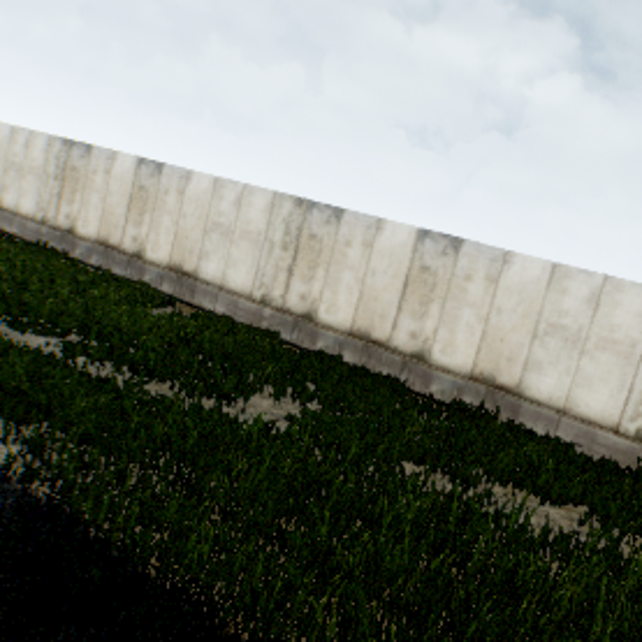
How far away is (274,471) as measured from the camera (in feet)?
26.5

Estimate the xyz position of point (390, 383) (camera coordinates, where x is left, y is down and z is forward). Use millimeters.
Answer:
(-1530, 1376, 16293)

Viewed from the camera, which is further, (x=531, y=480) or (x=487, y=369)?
(x=487, y=369)

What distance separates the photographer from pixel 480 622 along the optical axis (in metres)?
5.45

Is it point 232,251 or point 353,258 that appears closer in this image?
point 353,258

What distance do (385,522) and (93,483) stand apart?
2440 mm

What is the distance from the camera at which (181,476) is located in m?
7.48

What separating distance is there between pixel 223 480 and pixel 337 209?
42.7 ft

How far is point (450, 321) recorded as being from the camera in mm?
16853

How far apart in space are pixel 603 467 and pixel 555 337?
10.6 ft

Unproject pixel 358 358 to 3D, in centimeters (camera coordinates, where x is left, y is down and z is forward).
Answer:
(-94, 93, 1850)

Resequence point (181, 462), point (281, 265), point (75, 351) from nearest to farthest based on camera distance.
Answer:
point (181, 462)
point (75, 351)
point (281, 265)

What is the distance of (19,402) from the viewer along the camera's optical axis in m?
8.29

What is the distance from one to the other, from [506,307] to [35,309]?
8971 mm

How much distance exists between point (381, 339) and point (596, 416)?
583 centimetres

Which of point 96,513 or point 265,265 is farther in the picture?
point 265,265

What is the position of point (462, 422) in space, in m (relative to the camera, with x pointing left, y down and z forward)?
(-2.79, 2.02, 14.46)

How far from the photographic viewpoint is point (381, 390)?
14.1 m

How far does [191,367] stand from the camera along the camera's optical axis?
12443mm

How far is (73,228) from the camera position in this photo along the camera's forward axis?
27220mm

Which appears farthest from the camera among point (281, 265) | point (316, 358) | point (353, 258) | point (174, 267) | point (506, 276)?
point (174, 267)

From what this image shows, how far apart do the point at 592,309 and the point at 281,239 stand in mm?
9080

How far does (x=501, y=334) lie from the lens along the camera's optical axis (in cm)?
1591
